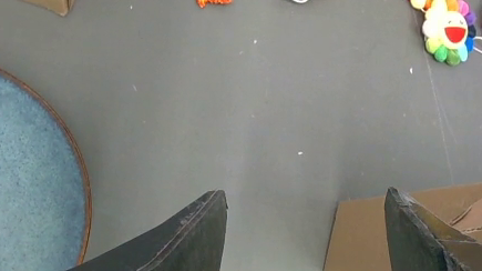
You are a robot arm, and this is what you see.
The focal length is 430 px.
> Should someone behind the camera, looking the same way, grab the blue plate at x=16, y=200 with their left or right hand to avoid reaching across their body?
left
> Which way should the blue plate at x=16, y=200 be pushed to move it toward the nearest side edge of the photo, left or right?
left
